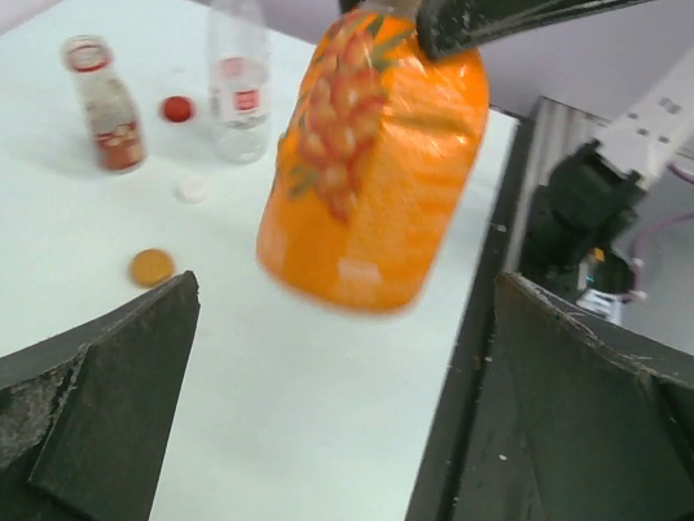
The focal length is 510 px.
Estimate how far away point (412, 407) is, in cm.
45.2
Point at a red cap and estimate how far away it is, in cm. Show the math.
Position in the image: (179, 108)
Endpoints: (161, 109), (193, 109)
Size in the image = 193 - 161 = 32 px
Real size ≈ 4.0 cm
Distance from the camera = focal length * real size / size in the image = 510 * 4.0 / 32 = 63.8 cm
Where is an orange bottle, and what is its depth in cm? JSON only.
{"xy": [380, 143], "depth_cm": 14.4}
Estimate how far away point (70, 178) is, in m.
0.55
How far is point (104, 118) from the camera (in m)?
0.51
